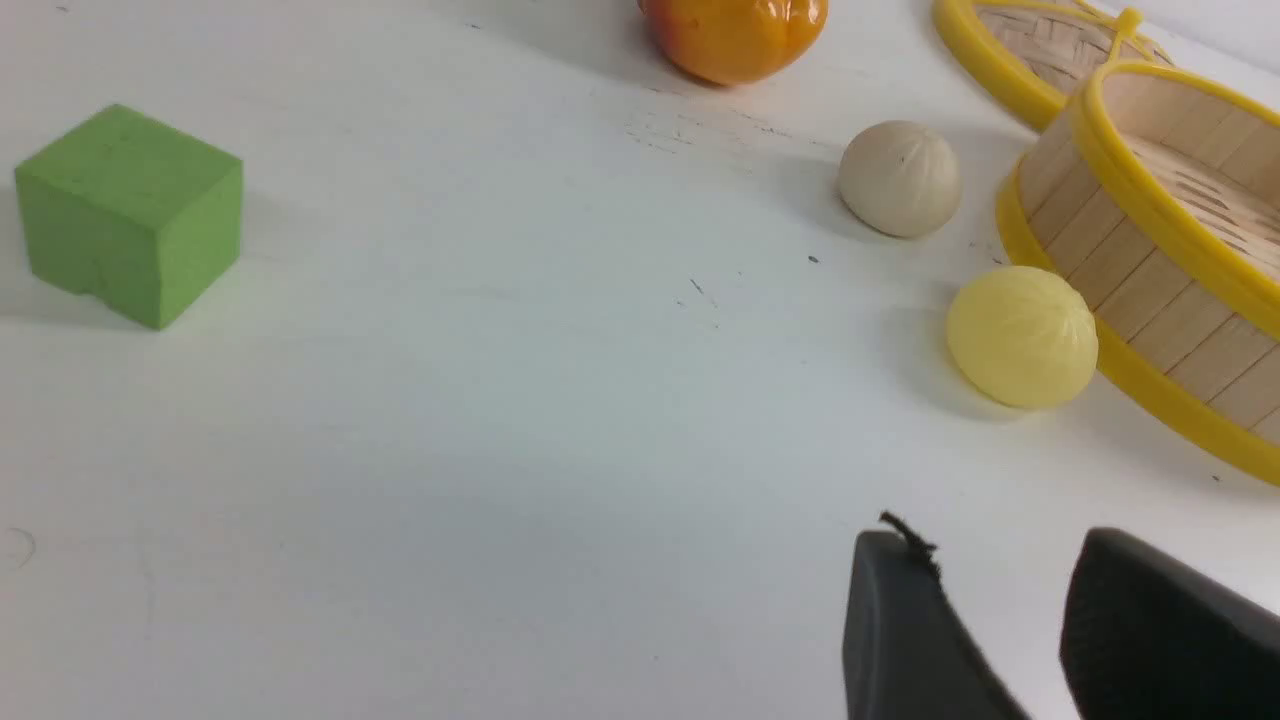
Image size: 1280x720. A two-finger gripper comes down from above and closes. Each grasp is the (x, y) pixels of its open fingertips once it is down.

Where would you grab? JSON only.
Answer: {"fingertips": [[898, 331], [1108, 405]]}

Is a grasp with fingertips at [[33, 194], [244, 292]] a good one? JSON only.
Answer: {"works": true}

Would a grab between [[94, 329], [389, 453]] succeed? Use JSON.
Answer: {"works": false, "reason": "slips"}

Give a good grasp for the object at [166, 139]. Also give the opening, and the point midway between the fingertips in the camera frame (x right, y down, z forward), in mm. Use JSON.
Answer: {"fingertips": [[10, 199], [261, 290]], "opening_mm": 63, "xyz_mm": [-129, -32, 230]}

